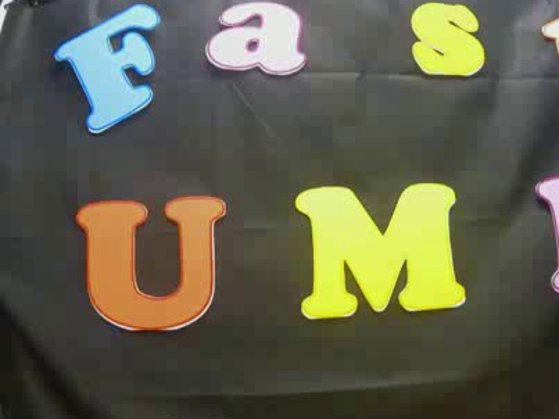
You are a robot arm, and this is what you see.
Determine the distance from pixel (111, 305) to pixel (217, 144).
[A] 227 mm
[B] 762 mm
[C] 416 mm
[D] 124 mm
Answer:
[C] 416 mm
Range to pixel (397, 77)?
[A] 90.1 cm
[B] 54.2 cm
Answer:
[A] 90.1 cm
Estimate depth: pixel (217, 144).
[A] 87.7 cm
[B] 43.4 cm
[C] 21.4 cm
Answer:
[A] 87.7 cm
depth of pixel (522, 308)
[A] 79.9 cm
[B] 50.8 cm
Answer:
[A] 79.9 cm
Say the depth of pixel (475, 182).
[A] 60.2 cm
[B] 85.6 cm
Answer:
[B] 85.6 cm
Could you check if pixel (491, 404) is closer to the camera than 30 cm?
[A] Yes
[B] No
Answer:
[B] No
